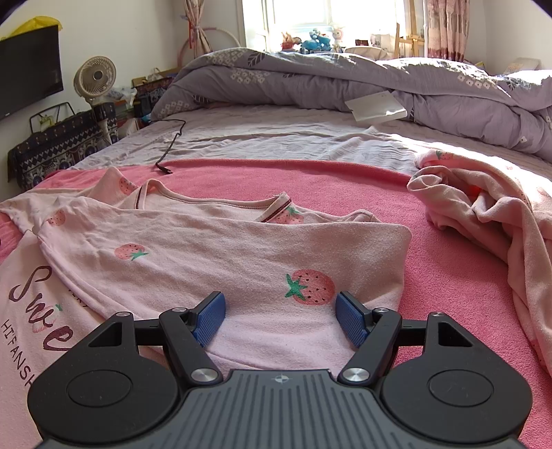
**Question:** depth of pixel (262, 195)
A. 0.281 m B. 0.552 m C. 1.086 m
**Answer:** A.

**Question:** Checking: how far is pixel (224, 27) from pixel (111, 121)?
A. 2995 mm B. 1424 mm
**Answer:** B.

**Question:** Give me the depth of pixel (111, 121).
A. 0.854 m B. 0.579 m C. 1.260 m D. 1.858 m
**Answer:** C.

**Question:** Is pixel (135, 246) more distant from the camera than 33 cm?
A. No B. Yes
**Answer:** A.

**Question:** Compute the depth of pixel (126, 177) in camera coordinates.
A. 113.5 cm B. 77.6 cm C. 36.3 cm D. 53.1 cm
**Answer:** C.

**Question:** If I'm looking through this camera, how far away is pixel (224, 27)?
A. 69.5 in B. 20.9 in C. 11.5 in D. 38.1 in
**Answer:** A.

